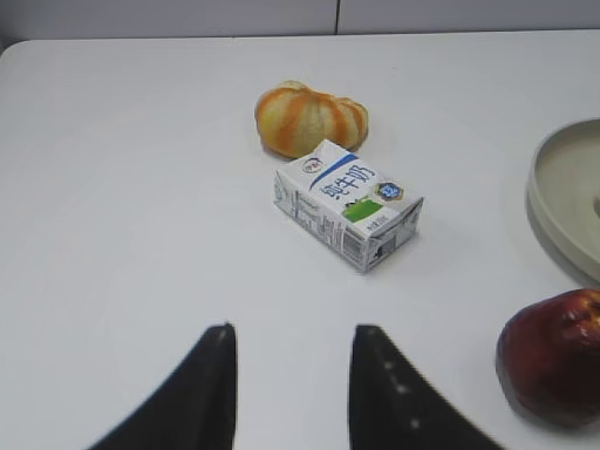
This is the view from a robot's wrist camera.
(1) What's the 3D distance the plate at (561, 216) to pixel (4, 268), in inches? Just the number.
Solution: 16.4
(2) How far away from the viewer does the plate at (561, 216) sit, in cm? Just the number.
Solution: 44.4
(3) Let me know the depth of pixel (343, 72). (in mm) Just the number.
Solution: 599
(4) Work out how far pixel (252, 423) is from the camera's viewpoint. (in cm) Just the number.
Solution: 34.0
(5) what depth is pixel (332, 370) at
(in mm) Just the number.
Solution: 361
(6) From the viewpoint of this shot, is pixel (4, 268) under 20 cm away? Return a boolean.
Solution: False
